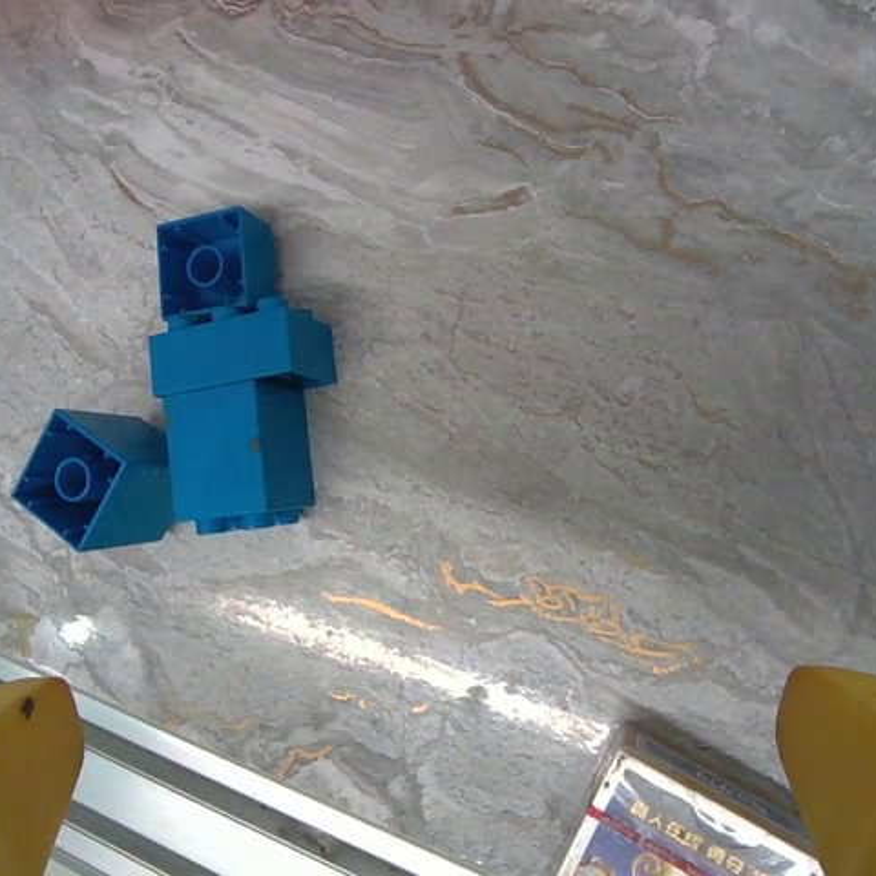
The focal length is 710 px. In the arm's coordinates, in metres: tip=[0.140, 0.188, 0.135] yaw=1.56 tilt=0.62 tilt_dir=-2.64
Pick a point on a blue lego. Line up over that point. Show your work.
Blue lego: at (280, 342)
Where the gripper would land: (564, 592)
Error right in the picture ≈ -0.073 m
Error up in the picture ≈ 0.073 m
Picture right, in the arm's axes = (cos(yaw), sin(yaw)) = (cos(1.56), sin(1.56)) = (0.011, 1.000)
Picture up, in the arm's axes = (-sin(yaw), cos(yaw)) = (-1.000, 0.011)
Move = error right * picture right + error up * picture up = -0.073 * (0.011, 1.000) + 0.073 * (-1.000, 0.011) = (-0.074, -0.072) m
Goal = tip + move = (0.140, 0.188) + (-0.074, -0.072) = (0.066, 0.116) m
Distance to move = sqrt((-0.074)^2 + (-0.072)^2) = 0.103 m
Lined up to begin with (within 0.02 m)? 0.103 >= 0.02, so no
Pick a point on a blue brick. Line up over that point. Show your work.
Blue brick: at (97, 482)
Where the gripper would land: (564, 592)
Error right in the picture ≈ -0.130 m
Error up in the picture ≈ 0.035 m
Picture right, in the arm's axes = (cos(yaw), sin(yaw)) = (cos(1.56), sin(1.56)) = (0.011, 1.000)
Picture up, in the arm's axes = (-sin(yaw), cos(yaw)) = (-1.000, 0.011)
Move = error right * picture right + error up * picture up = -0.130 * (0.011, 1.000) + 0.035 * (-1.000, 0.011) = (-0.036, -0.130) m
Goal = tip + move = (0.140, 0.188) + (-0.036, -0.130) = (0.104, 0.058) m
Distance to move = sqrt((-0.036)^2 + (-0.130)^2) = 0.135 m
Lined up to begin with (within 0.02 m)? 0.135 >= 0.02, so no
